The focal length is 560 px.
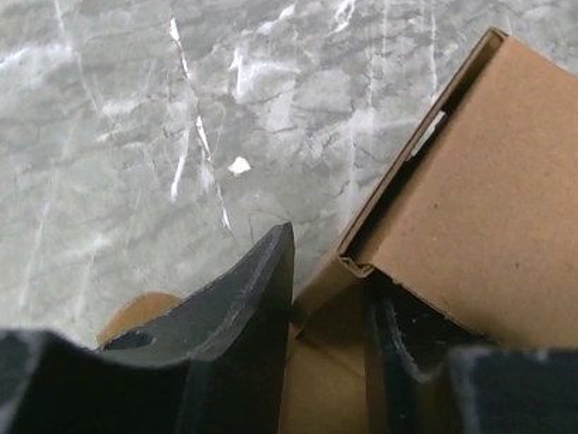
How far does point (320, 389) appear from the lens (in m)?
0.143

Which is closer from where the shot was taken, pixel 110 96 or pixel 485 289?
pixel 485 289

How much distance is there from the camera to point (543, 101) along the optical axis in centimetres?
8.5

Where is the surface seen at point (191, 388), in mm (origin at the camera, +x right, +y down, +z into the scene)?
(-11, 20, 67)

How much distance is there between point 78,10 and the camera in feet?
0.627

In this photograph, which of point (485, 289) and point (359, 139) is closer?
point (485, 289)

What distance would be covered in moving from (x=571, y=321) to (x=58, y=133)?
0.153 metres

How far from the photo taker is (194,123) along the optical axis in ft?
0.593

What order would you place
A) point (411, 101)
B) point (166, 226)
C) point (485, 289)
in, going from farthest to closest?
point (411, 101), point (166, 226), point (485, 289)

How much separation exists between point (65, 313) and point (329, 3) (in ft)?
0.455

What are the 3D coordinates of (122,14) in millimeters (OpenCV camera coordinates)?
(-57, -70, 193)

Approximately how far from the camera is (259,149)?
180mm

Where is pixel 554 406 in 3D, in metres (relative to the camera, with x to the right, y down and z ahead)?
(0.016, 0.011, 0.032)

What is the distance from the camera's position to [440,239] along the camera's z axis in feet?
0.256

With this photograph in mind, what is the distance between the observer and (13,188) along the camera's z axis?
168 mm

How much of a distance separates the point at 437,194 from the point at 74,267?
0.382ft

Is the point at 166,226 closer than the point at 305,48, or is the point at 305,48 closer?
the point at 166,226

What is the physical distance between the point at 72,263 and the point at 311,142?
0.263 ft

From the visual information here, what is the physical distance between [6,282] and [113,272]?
27 millimetres

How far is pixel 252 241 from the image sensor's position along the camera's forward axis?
169 mm

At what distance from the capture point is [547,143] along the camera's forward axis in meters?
0.083

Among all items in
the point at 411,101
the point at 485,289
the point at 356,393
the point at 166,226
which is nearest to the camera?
the point at 485,289

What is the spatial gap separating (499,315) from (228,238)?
104 millimetres
